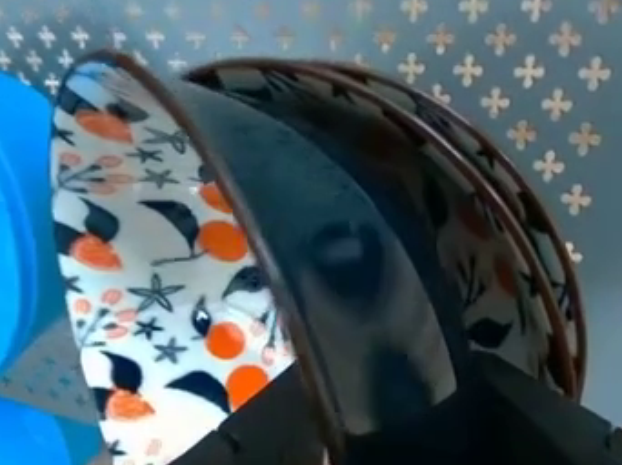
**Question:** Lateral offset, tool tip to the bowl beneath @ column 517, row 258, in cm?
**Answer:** Right: 2.1 cm

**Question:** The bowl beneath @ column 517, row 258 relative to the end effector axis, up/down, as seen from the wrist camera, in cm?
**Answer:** Up: 2.0 cm

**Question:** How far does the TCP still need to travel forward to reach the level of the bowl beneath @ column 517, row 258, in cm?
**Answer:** Roughly 0.8 cm

